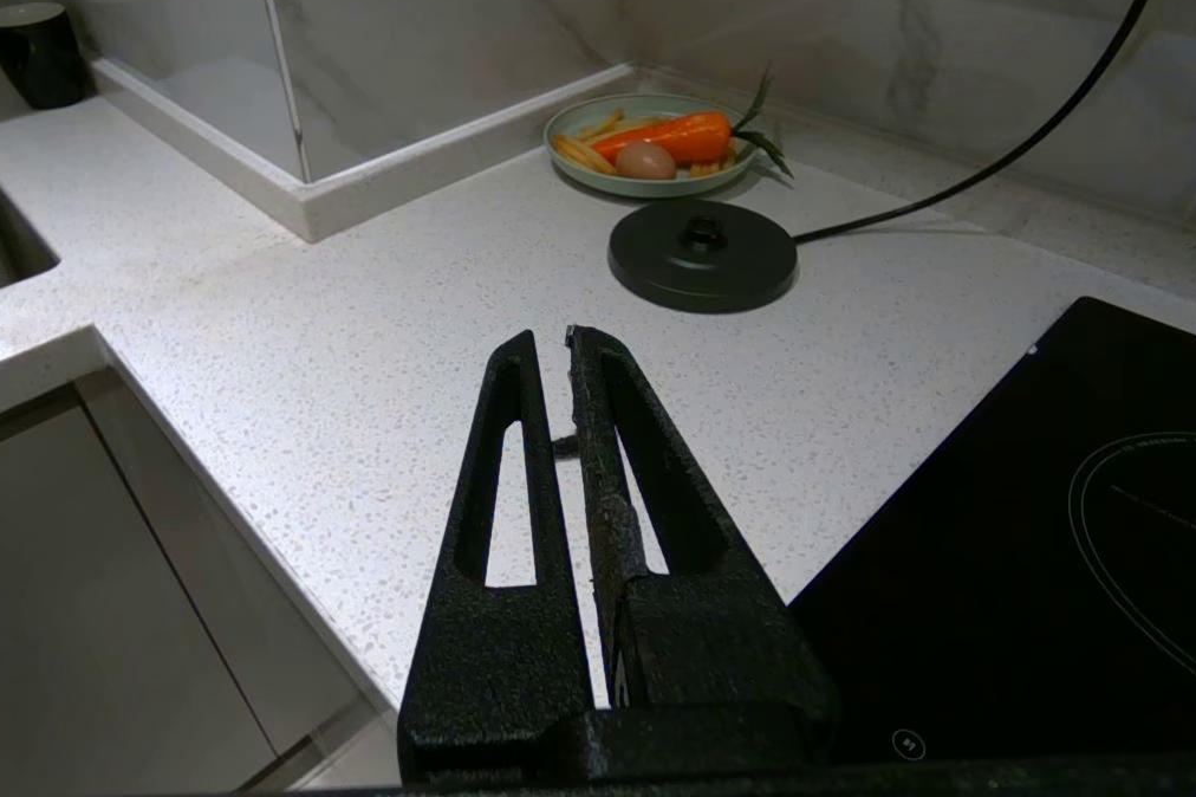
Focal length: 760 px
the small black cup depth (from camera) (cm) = 78.3
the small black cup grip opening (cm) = 8.0
